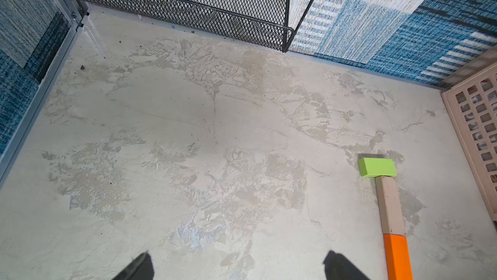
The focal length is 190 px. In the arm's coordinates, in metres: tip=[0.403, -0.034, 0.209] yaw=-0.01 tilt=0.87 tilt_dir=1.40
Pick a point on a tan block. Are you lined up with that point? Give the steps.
Tan block: pixel (392, 225)
Spot straight below the gripper: (222, 248)
Offset right in the picture ≈ 0.275 m
Offset up in the picture ≈ 0.030 m
Picture right, in the arm's axes = (cos(yaw), sin(yaw)) = (cos(-0.01), sin(-0.01)) = (1.000, -0.010)
Picture up, in the arm's axes = (-sin(yaw), cos(yaw)) = (0.010, 1.000)
Move = offset right * picture right + offset up * picture up = 0.275 * (1.000, -0.010) + 0.030 * (0.010, 1.000) = (0.275, 0.027) m
New position = tip + move = (0.403, -0.034) + (0.275, 0.027) = (0.678, -0.007) m
Length of the move = sqrt(0.275^2 + 0.027^2) = 0.276 m
Lined up (within 0.02 m)? 0.276 >= 0.02, so no
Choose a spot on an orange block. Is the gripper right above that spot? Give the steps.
Orange block: pixel (398, 262)
Spot straight below the gripper: (222, 248)
Offset right in the picture ≈ 0.269 m
Offset up in the picture ≈ -0.020 m
Picture right, in the arm's axes = (cos(yaw), sin(yaw)) = (cos(-0.01), sin(-0.01)) = (1.000, -0.010)
Picture up, in the arm's axes = (-sin(yaw), cos(yaw)) = (0.010, 1.000)
Move = offset right * picture right + offset up * picture up = 0.269 * (1.000, -0.010) + (-0.020) * (0.010, 1.000) = (0.269, -0.023) m
New position = tip + move = (0.403, -0.034) + (0.269, -0.023) = (0.672, -0.057) m
Length of the move = sqrt(0.269^2 + (-0.023)^2) = 0.270 m
Lined up (within 0.02 m)? 0.270 >= 0.02, so no
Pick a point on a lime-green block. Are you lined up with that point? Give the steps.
Lime-green block: pixel (374, 166)
Spot straight below the gripper: (222, 248)
Offset right in the picture ≈ 0.260 m
Offset up in the picture ≈ 0.122 m
Picture right, in the arm's axes = (cos(yaw), sin(yaw)) = (cos(-0.01), sin(-0.01)) = (1.000, -0.010)
Picture up, in the arm's axes = (-sin(yaw), cos(yaw)) = (0.010, 1.000)
Move = offset right * picture right + offset up * picture up = 0.260 * (1.000, -0.010) + 0.122 * (0.010, 1.000) = (0.261, 0.119) m
New position = tip + move = (0.403, -0.034) + (0.261, 0.119) = (0.664, 0.085) m
Length of the move = sqrt(0.261^2 + 0.119^2) = 0.287 m
Lined up (within 0.02 m)? 0.287 >= 0.02, so no
